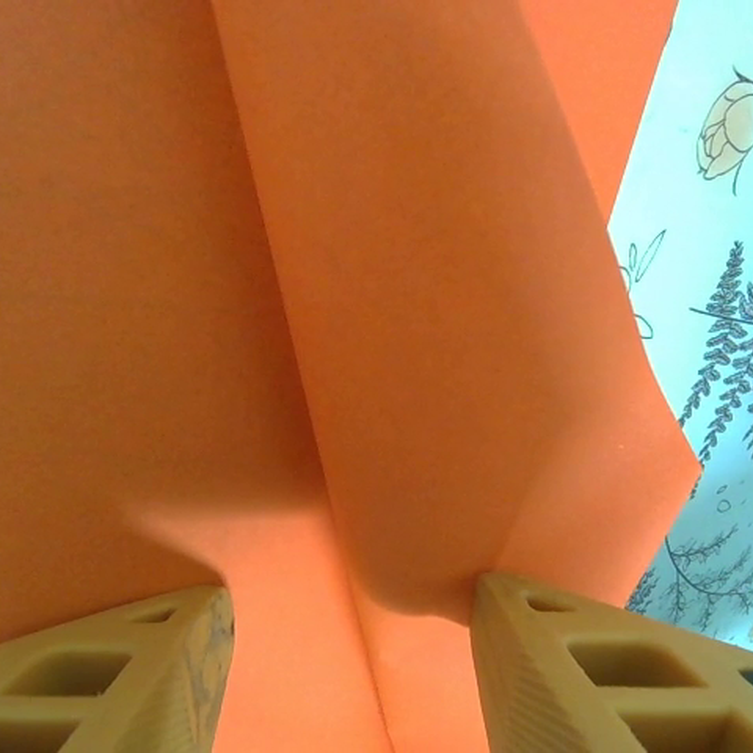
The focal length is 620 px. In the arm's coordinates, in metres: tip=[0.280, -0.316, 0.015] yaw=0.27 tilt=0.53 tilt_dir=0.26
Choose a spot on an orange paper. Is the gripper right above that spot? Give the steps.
Orange paper: pixel (251, 305)
Where the gripper would land: (327, 582)
Offset right in the image ≈ -0.009 m
Offset up in the image ≈ 0.048 m
Image right, in the arm's axes = (cos(yaw), sin(yaw)) = (cos(0.27), sin(0.27)) = (0.964, 0.267)
Image up, in the arm's axes = (-sin(yaw), cos(yaw)) = (-0.267, 0.964)
Move = offset right × image right + offset up × image up = -0.009 × (0.964, 0.267) + 0.048 × (-0.267, 0.964) = (-0.021, 0.044) m
Target = tip + move = (0.280, -0.316) + (-0.021, 0.044) = (0.259, -0.272) m
Distance to move = √((-0.021)² + 0.044²) = 0.049 m
Lined up (within 0.02 m)? 0.049 ≥ 0.02, so no
